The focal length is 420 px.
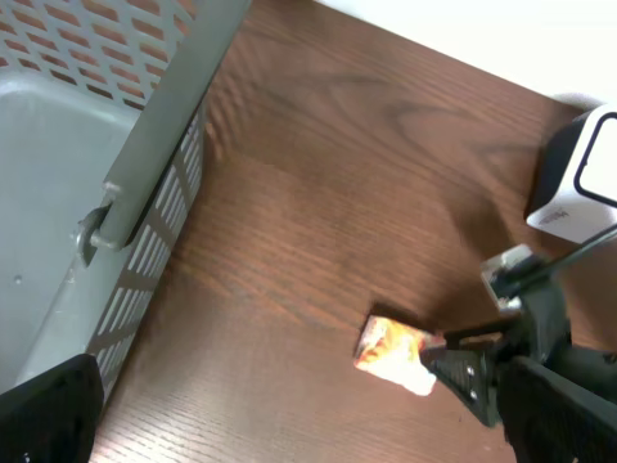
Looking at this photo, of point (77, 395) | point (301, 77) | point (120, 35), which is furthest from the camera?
point (301, 77)

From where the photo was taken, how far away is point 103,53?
32.4 cm

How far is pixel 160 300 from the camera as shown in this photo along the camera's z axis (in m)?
0.40

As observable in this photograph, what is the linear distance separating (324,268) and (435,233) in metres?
0.13

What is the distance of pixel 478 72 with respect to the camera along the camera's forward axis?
0.50m

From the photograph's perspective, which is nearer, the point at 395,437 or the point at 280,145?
the point at 395,437

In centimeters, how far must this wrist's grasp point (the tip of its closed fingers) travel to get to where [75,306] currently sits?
8.9

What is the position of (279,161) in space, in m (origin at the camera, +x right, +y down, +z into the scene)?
(-0.031, -0.075, 0.448)

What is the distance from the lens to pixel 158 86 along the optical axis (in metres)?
0.16

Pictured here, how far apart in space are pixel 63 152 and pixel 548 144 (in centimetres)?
52.4

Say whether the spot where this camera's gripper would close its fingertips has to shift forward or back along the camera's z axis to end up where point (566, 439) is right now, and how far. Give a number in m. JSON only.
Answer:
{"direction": "back", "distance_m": 0.020}

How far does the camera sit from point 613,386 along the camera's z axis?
269mm

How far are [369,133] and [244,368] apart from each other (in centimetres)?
28.3

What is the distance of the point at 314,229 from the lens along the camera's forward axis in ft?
1.44

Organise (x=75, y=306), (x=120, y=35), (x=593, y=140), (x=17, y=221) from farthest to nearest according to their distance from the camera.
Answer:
(x=593, y=140), (x=17, y=221), (x=120, y=35), (x=75, y=306)

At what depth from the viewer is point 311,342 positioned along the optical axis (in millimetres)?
414

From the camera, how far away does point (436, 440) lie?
41.1cm

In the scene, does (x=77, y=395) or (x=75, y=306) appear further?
(x=75, y=306)

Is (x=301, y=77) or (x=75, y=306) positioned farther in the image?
(x=301, y=77)

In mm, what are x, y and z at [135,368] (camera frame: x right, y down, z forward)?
(-163, 129, 388)

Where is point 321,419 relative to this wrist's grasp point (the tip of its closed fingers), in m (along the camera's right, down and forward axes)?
(0.016, 0.148, 0.306)

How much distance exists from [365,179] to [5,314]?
14.51 inches

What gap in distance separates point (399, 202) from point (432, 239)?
0.176ft

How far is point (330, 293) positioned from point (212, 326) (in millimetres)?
122

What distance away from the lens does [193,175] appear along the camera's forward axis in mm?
336

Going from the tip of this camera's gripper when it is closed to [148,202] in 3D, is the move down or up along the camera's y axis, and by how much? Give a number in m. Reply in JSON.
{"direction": "up", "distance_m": 0.044}

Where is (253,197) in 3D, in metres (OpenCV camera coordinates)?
(-0.057, -0.036, 0.436)
